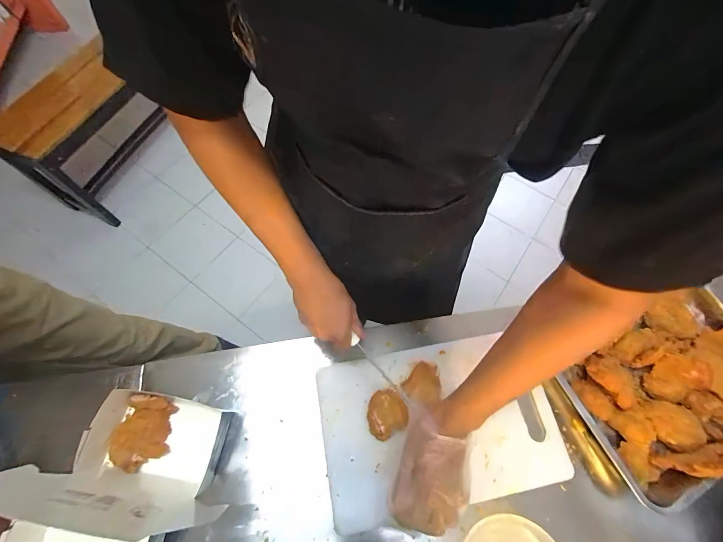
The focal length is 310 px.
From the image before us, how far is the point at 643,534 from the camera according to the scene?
61.2cm

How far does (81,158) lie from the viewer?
1.446 m

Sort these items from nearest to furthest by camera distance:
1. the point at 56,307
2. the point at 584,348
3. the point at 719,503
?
the point at 584,348 < the point at 719,503 < the point at 56,307

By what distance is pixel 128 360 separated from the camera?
2.807ft

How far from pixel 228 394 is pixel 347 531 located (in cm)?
29.2

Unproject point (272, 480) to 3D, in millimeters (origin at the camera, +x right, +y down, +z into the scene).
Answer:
(-145, 340, 510)

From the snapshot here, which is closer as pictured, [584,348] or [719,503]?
[584,348]

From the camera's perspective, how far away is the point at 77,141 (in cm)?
130.1

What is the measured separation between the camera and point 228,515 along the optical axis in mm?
479

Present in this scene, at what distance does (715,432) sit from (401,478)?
1.775ft

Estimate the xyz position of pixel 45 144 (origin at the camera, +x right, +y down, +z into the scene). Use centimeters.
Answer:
(-123.5, -49.3, 122.9)

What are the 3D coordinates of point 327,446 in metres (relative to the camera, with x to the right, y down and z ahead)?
(-0.057, 0.292, 0.523)

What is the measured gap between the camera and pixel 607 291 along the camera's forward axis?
306mm

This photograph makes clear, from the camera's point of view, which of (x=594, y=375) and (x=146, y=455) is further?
(x=594, y=375)

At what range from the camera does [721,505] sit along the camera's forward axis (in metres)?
0.543

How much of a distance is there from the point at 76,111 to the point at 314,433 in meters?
1.703

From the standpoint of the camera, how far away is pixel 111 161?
159.6 centimetres

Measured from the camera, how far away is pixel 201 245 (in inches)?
61.09

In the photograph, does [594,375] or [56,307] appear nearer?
[594,375]

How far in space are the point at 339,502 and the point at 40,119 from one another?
1721mm

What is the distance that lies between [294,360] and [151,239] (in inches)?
50.63

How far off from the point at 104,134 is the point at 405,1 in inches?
78.78

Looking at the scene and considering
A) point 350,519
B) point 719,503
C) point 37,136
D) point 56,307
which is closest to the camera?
point 350,519
